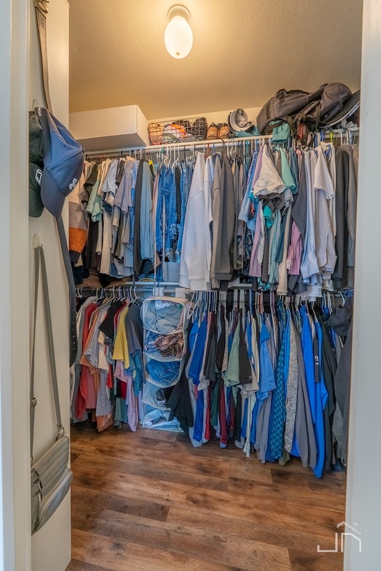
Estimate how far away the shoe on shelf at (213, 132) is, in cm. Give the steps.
Edges: (212, 123), (212, 140)
True size ≈ 12.2 cm
Size in the image = 140 − 123 = 17 px
Focal length ≈ 230 px
Distance from the camera = focal length × true size ÷ size in the image = 230 × 12.2 ÷ 17 = 165.1 cm
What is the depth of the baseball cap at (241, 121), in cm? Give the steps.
Edges: (227, 123), (252, 123)
True size ≈ 18.4 cm
Size in the image = 252 − 227 = 25 px
Distance from the camera = focal length × true size ÷ size in the image = 230 × 18.4 ÷ 25 = 169.3 cm
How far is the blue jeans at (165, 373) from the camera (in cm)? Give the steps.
Edges: (145, 369), (180, 369)
True size ≈ 25.4 cm
Size in the image = 180 − 145 = 35 px
Distance from the camera = focal length × true size ÷ size in the image = 230 × 25.4 ÷ 35 = 166.9 cm
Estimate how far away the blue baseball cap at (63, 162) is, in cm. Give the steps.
Edges: (49, 111), (54, 217)
True size ≈ 31.6 cm
Size in the image = √((54 − 49)² + (217 − 111)²) = 106 px
Distance from the camera = focal length × true size ÷ size in the image = 230 × 31.6 ÷ 106 = 68.6 cm
